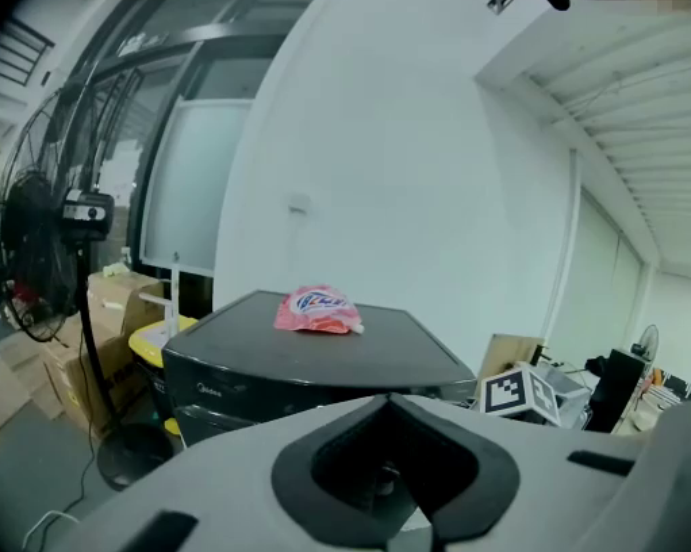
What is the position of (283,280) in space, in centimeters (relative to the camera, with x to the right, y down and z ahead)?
(-30.5, 2.1, 100.1)

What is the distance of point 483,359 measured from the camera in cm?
114.0

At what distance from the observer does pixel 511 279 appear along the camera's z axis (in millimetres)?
1069

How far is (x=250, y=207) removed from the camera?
0.948 m

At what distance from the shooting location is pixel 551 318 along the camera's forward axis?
43.72 inches

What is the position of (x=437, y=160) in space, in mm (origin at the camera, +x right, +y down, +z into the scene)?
(467, -630, 949)

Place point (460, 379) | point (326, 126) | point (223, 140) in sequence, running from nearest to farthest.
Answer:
point (460, 379)
point (326, 126)
point (223, 140)

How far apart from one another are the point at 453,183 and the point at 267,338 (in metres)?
1.129

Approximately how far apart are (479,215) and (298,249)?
1008 mm

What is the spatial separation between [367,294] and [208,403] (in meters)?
0.833

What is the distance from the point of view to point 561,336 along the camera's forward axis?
1.147m

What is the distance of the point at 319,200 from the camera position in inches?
37.81

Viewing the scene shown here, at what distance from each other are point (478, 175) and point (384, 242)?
0.696m

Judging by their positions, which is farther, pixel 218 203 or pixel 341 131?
pixel 218 203

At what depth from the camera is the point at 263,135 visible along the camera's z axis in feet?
2.960

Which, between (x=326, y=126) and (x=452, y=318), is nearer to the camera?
(x=326, y=126)

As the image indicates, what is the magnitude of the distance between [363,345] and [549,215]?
1660 mm

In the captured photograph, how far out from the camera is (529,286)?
42.76 inches

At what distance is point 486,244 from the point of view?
102.6cm

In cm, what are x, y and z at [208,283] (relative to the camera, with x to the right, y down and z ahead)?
(-93.0, 3.7, 129.8)

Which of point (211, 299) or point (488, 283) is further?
point (211, 299)

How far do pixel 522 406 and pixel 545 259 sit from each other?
1583mm

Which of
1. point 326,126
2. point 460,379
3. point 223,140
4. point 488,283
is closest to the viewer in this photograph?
point 460,379
